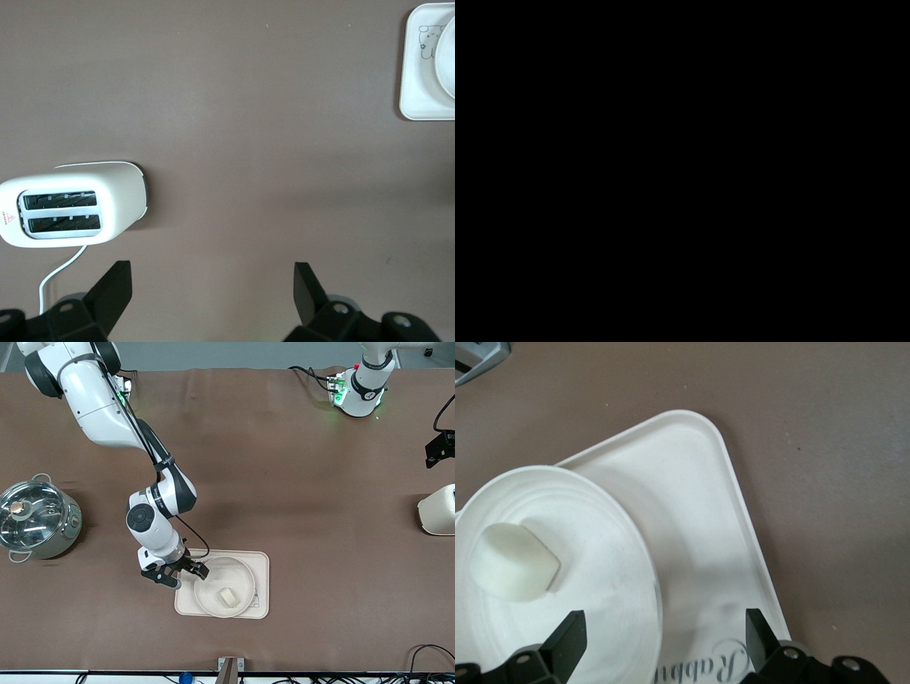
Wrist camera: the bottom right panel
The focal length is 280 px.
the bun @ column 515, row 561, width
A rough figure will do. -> About 6 centimetres.
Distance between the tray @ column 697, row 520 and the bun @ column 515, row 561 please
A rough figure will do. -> About 13 centimetres.
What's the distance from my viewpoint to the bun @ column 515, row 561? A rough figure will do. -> About 19 centimetres.
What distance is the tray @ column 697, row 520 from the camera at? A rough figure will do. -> About 19 centimetres.
